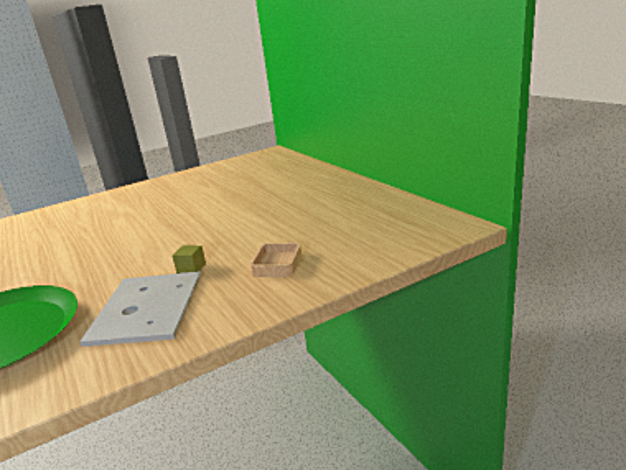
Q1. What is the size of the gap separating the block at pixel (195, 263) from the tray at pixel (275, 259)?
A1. 9.3 cm

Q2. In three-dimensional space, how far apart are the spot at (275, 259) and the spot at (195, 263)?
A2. 13.4 cm

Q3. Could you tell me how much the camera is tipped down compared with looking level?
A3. 24 degrees

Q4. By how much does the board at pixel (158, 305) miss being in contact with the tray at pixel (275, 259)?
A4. 8.6 cm

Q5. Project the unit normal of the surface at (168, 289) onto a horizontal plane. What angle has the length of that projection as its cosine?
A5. 90 degrees

